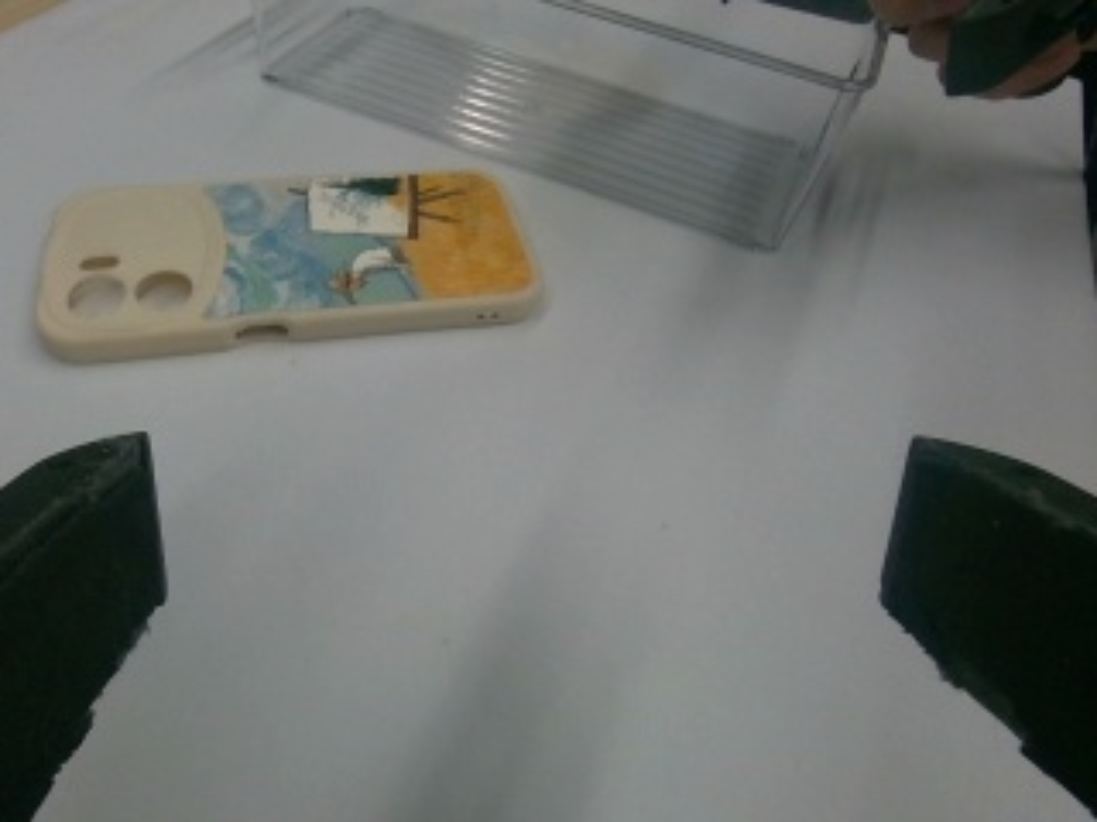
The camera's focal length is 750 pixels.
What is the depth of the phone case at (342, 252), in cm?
26.0
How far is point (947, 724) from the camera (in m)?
0.191
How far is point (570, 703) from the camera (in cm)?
18.6
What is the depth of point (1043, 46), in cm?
19.0
